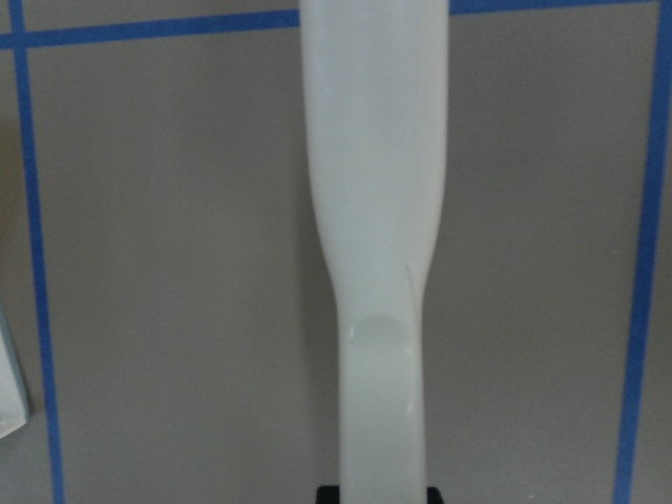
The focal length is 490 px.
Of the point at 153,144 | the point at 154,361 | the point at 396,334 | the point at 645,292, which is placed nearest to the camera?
the point at 396,334

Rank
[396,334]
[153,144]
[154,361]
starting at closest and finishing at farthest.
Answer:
[396,334]
[153,144]
[154,361]

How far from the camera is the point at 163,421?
347mm

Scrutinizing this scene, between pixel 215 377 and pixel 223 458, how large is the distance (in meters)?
0.060

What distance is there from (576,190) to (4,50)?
1.234 feet

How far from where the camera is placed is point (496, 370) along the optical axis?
30.3 cm

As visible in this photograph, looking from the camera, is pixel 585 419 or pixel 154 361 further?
pixel 154 361

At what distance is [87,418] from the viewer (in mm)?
356

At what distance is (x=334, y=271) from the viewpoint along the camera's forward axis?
0.129 meters

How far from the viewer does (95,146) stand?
32.3 cm

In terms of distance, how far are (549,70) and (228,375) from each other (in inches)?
10.85

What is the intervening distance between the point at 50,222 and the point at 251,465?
22.0 cm

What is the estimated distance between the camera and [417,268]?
0.126m

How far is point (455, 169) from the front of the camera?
28.8 cm

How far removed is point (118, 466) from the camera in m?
0.358

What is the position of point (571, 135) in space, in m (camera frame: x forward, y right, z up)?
(0.275, 0.133, 0.065)

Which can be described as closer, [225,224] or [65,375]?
[225,224]

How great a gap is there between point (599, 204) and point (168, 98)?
0.269m

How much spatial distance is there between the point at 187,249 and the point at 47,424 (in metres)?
0.181

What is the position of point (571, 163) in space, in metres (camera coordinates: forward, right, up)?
(0.278, 0.134, 0.050)

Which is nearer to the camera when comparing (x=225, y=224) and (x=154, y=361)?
(x=225, y=224)

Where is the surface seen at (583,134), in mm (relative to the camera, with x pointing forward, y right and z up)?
(274, 139, 65)

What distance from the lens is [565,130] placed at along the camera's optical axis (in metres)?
0.275
